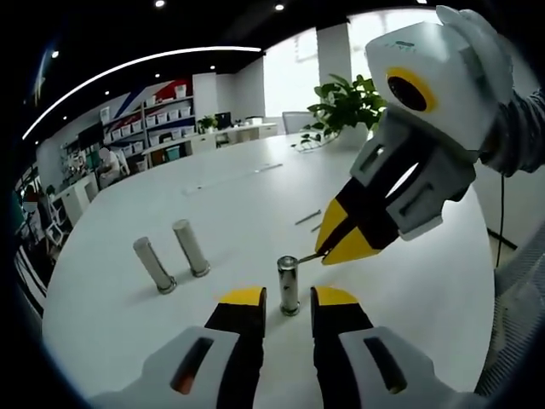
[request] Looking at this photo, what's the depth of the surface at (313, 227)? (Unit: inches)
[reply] 10 in
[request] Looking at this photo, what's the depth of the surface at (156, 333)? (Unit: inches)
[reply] 4 in
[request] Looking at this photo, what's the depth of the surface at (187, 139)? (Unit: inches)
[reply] 92 in
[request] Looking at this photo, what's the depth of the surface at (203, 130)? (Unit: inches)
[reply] 109 in
